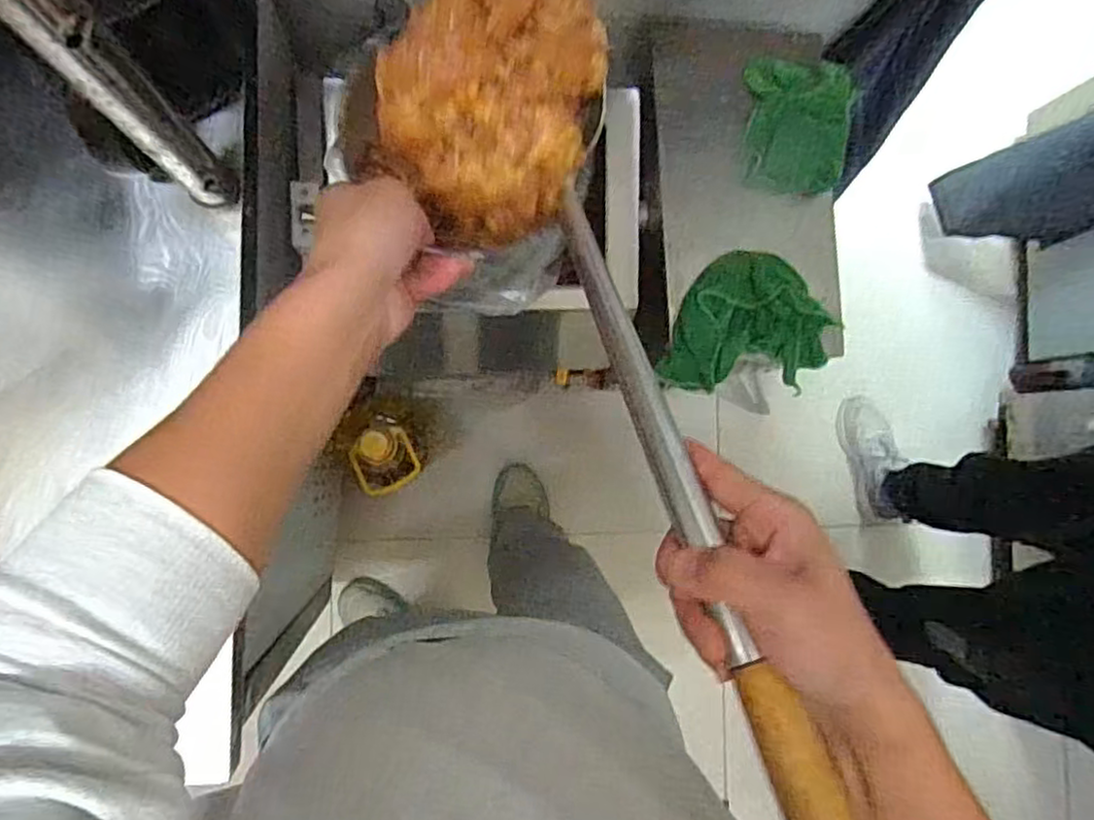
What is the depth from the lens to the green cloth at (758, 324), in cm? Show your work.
Opposite edges: (672, 325), (838, 325)
Physical size across the view ≈ 18.9 cm
Apparent size = 838 − 672 = 166 px
Focal length ≈ 680 px
Depth = focal length × physical size ÷ apparent size = 680 × 18.9 ÷ 166 = 77.4 cm
